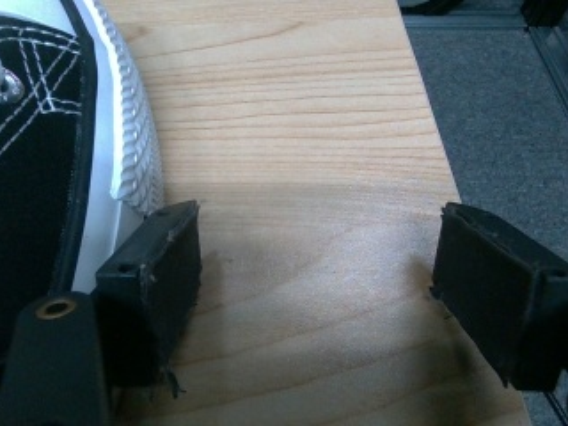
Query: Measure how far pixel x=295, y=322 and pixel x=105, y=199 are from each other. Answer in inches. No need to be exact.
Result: 2 inches
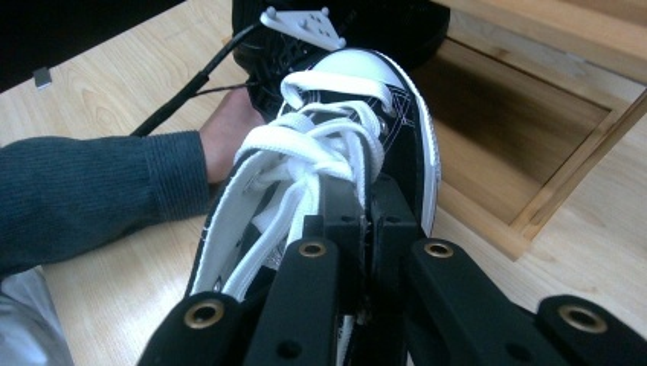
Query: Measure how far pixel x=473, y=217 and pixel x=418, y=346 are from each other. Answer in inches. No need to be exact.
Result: 10 inches
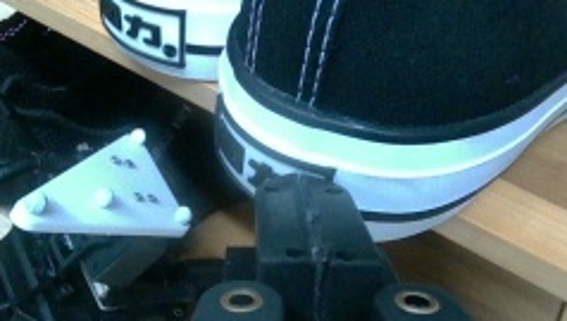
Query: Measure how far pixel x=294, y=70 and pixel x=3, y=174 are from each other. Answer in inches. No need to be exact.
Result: 5 inches
